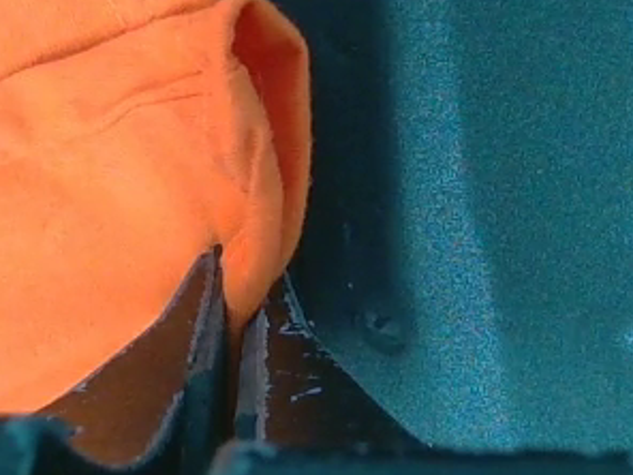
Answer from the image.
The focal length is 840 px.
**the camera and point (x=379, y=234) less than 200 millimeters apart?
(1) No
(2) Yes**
2

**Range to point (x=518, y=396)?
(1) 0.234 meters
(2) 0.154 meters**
2

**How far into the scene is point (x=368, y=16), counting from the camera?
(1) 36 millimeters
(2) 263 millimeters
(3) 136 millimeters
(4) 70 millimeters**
3

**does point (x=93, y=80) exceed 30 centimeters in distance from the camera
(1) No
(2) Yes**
1

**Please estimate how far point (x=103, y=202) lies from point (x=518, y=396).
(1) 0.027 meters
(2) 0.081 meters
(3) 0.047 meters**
2

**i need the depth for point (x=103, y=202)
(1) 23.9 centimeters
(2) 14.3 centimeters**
2

